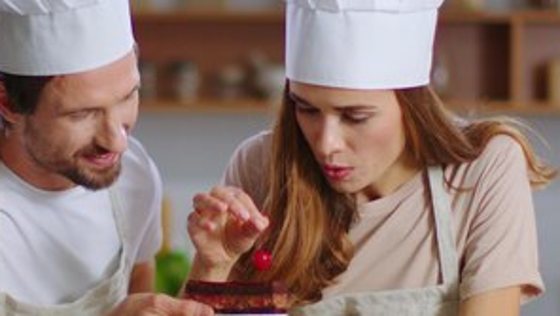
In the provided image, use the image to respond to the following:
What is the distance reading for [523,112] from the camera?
438 cm

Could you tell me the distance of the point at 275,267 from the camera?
227 cm

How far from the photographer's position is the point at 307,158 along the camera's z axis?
2.29 m

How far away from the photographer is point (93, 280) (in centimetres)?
226

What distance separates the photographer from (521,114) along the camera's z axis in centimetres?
441

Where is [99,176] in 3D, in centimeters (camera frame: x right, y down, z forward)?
(-24, 2, 209)

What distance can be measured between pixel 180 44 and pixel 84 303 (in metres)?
2.23

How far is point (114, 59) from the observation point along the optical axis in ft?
6.92

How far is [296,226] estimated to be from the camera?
2.25m

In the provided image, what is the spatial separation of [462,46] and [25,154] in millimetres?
2411

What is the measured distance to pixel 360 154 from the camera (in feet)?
7.11

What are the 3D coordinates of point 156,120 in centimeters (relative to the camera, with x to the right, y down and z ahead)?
(-34, -10, 444)

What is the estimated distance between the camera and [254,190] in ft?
7.83

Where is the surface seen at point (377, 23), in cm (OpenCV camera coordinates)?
(13, -18, 217)

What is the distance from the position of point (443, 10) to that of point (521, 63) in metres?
0.26

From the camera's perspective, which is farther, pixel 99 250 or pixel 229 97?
pixel 229 97

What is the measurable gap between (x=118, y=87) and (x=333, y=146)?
294mm

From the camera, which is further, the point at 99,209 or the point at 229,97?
the point at 229,97

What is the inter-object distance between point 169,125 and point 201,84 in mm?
148

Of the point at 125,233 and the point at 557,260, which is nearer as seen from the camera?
the point at 125,233

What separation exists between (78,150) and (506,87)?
8.26 feet
